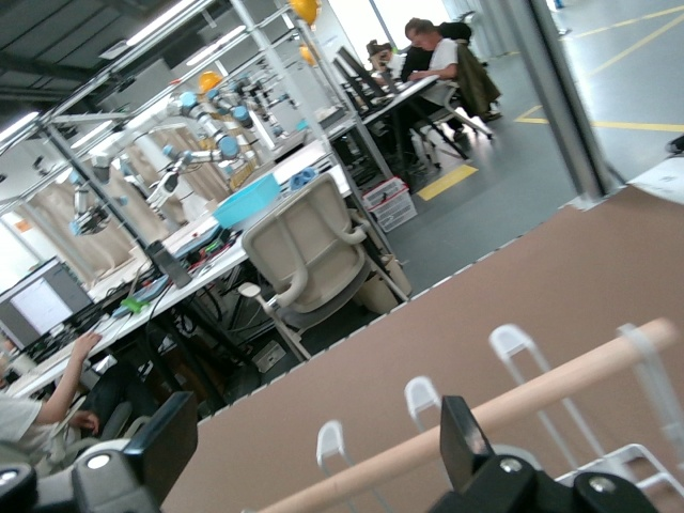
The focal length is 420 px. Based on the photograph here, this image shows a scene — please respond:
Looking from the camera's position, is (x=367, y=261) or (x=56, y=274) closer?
(x=367, y=261)

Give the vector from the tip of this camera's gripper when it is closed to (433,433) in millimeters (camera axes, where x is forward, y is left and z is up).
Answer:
(40, -54, -23)

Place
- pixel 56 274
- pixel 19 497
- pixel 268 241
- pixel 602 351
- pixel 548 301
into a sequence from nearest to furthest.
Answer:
pixel 19 497
pixel 602 351
pixel 548 301
pixel 268 241
pixel 56 274

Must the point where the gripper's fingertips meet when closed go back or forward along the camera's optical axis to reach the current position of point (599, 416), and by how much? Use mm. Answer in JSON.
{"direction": "forward", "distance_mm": 182}

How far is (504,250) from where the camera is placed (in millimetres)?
632

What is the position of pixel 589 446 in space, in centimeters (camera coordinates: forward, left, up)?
(32.9, -19.5, -14.8)

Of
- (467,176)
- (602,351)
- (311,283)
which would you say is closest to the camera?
(602,351)

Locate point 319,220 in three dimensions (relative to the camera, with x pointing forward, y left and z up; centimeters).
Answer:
(154.9, 9.8, 15.1)

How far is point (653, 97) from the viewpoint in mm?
2455

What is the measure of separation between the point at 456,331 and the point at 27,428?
1.72 m

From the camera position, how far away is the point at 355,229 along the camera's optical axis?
171.5 centimetres

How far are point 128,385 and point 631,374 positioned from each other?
2.30 metres

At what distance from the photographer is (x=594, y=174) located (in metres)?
0.58

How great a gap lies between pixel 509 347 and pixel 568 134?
435mm

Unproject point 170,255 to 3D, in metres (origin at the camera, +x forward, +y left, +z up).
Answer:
(1.843, 0.780, 0.024)

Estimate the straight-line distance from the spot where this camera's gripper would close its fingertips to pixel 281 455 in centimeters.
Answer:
41.1

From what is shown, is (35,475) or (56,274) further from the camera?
(56,274)

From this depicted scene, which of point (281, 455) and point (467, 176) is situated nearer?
point (281, 455)

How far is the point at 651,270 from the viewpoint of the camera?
1.463 ft

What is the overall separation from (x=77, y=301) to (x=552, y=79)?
248.9 centimetres

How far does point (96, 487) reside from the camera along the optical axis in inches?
3.61

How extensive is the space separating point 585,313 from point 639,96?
2861 mm

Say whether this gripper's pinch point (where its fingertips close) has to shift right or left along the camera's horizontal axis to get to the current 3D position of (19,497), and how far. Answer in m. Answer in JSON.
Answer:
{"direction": "left", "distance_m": 0.063}

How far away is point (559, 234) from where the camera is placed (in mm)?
588

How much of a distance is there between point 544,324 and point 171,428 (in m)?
0.44

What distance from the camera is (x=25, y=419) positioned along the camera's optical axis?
59.74 inches

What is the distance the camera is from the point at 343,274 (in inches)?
66.63
